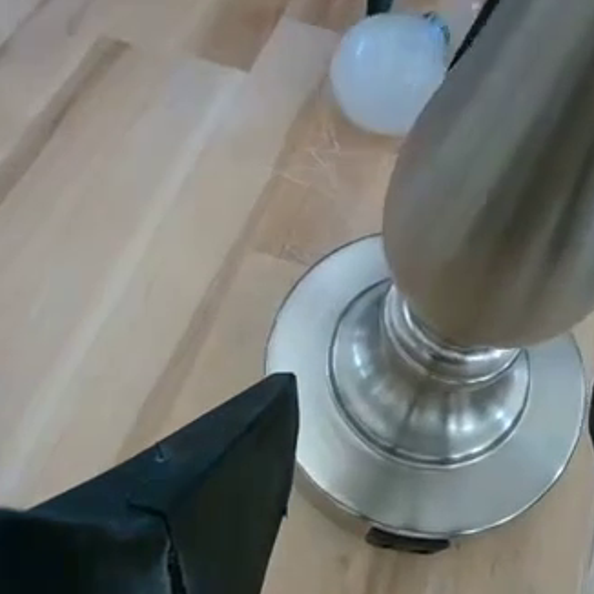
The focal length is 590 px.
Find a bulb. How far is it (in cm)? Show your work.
Pixel: (389, 68)
Edges: (384, 133), (391, 13)
Apparent size = √((391 − 384)² + (133 − 13)²) = 120 px
Physical size ≈ 6.0 cm
Depth = focal length × physical size ÷ apparent size = 590 × 6.0 ÷ 120 = 29.5 cm
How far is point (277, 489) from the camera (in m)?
0.095
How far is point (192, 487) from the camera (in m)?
0.065
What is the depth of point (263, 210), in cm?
29.1
